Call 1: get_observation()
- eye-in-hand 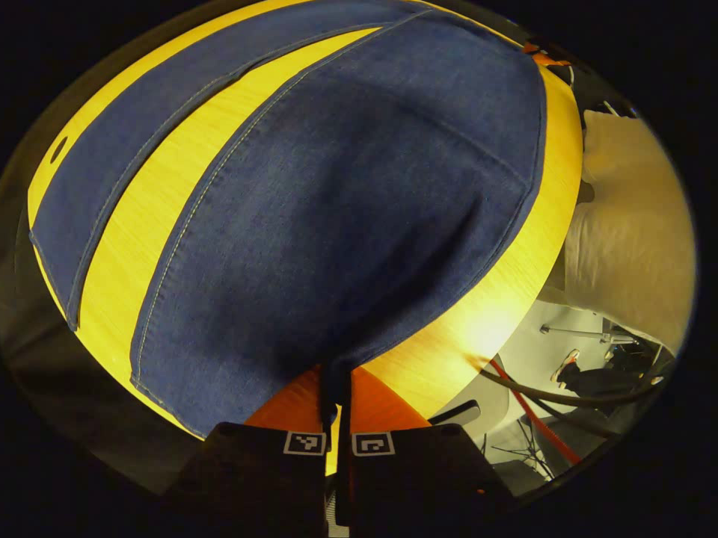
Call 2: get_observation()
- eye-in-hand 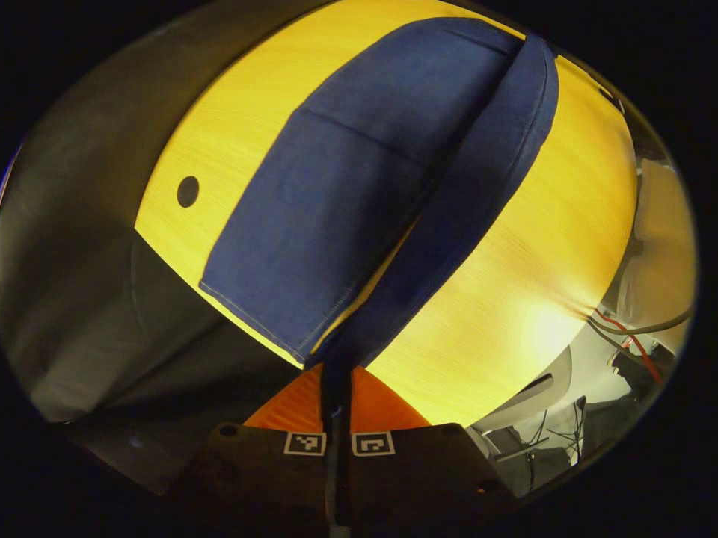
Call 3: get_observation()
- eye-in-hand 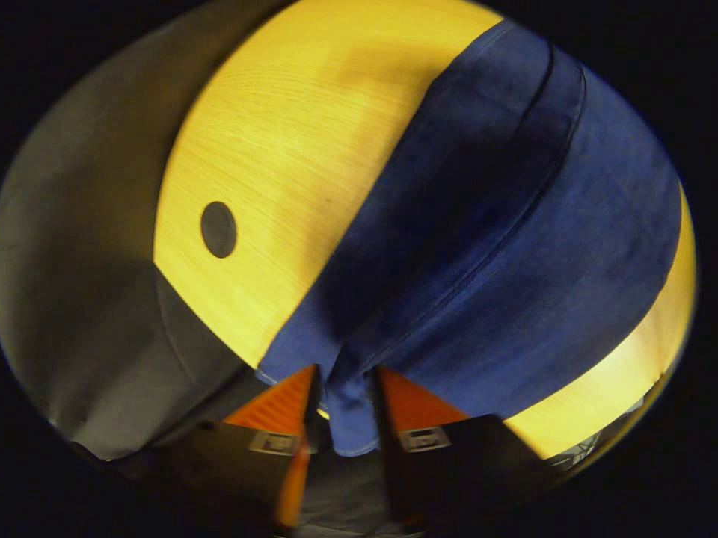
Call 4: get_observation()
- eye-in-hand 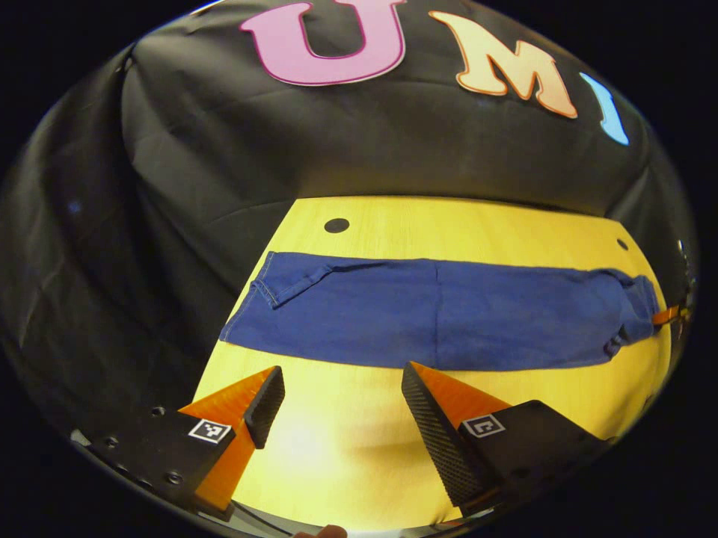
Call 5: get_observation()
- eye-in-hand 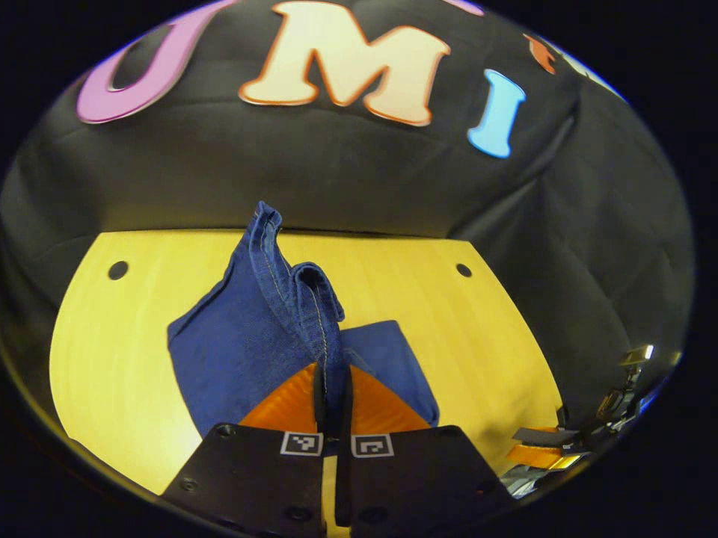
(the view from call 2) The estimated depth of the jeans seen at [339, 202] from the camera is 0.25 m.
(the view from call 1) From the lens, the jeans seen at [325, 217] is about 0.13 m away.
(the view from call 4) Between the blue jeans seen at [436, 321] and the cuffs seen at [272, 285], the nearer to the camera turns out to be the blue jeans.
